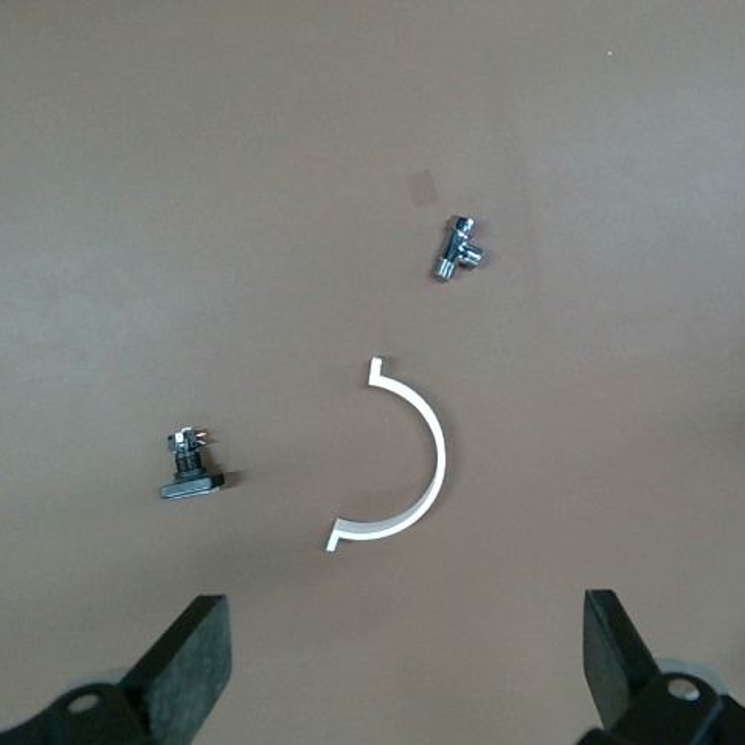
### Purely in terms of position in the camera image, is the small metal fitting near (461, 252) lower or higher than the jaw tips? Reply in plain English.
The small metal fitting near (461, 252) is higher in the camera image.

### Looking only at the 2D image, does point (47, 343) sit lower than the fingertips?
No.

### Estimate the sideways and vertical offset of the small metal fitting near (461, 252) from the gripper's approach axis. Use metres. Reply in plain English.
The alignment correction needed for the small metal fitting near (461, 252) in the tool frame is 0.023 metres to the right and 0.145 metres up.

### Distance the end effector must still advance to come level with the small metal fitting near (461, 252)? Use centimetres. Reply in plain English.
In the gripper's forward direction, the gap from the tips to the small metal fitting near (461, 252) measures 41.0 centimetres.

